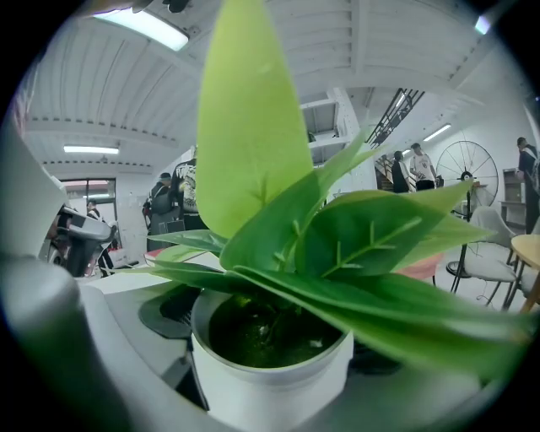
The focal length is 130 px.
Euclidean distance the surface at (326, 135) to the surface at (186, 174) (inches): 69
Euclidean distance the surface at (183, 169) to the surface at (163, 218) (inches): 19
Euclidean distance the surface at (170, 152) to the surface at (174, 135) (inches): 25
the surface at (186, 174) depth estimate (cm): 100
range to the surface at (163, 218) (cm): 82
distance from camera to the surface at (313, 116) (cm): 114
